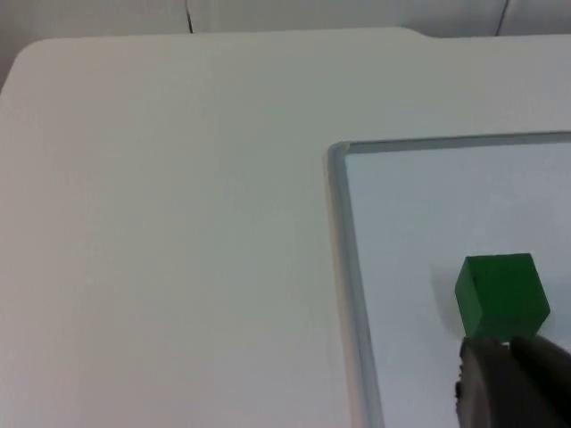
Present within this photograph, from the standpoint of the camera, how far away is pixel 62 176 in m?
0.534

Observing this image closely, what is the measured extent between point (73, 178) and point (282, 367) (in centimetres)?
28.0

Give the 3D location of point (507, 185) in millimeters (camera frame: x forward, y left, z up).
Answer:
(523, -207, 37)

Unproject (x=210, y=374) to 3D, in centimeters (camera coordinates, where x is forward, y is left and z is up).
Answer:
(41.0, 5.9, -11.3)

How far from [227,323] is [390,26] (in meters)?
0.455

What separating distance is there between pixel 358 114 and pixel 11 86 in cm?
38.9

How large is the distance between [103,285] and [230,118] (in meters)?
0.228

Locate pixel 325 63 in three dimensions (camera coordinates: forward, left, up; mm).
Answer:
(641, -42, 187)

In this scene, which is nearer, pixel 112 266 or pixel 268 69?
pixel 112 266

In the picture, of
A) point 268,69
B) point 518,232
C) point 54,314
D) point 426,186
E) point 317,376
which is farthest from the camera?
point 268,69

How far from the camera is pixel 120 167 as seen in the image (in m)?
0.542

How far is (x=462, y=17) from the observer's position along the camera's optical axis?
27.32 inches

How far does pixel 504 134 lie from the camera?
565mm

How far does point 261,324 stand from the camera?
1.431ft

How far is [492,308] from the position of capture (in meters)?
0.387

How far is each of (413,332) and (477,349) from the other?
33.3cm

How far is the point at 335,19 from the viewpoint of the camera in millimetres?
685

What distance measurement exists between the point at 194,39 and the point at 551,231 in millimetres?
456

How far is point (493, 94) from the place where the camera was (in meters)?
0.604

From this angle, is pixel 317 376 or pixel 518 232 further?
pixel 518 232

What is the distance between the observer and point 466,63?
25.10 inches

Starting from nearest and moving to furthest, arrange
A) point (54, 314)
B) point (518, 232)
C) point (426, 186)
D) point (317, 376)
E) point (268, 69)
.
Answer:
point (317, 376) → point (54, 314) → point (518, 232) → point (426, 186) → point (268, 69)
